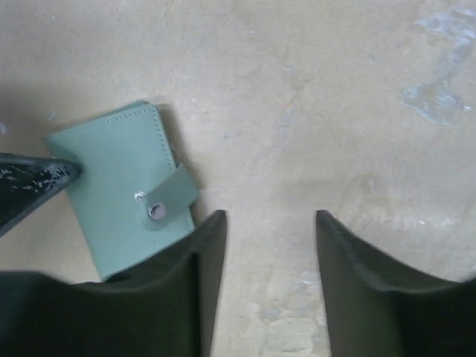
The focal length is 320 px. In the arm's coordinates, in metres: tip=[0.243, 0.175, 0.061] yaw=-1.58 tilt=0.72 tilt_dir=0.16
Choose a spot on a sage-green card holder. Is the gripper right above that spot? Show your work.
Sage-green card holder: at (133, 193)
Spot straight below the gripper: (284, 193)
Gap right in the picture ~ -0.097 m
Gap up in the picture ~ -0.001 m
Picture right, in the arm's axes = (cos(yaw), sin(yaw)) = (cos(-1.58), sin(-1.58)) = (-0.009, -1.000)
Picture up, in the arm's axes = (-sin(yaw), cos(yaw)) = (1.000, -0.009)
Move = gap right * picture right + gap up * picture up = -0.097 * (-0.009, -1.000) + (-0.001) * (1.000, -0.009) = (0.000, 0.097) m
New position = tip + move = (0.243, 0.175) + (0.000, 0.097) = (0.243, 0.272) m
Distance to move = sqrt(0.000**2 + 0.097**2) = 0.097 m
Lined up (within 0.02 m)? 0.097 >= 0.02, so no
